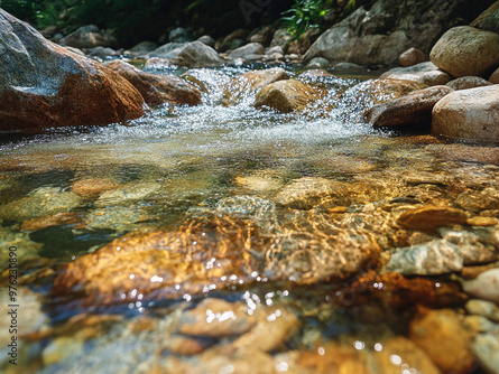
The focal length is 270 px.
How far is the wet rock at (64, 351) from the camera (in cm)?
90.8
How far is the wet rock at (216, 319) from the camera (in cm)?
101.8
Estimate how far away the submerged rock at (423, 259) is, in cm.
128.9
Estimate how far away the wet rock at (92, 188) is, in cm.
214.2
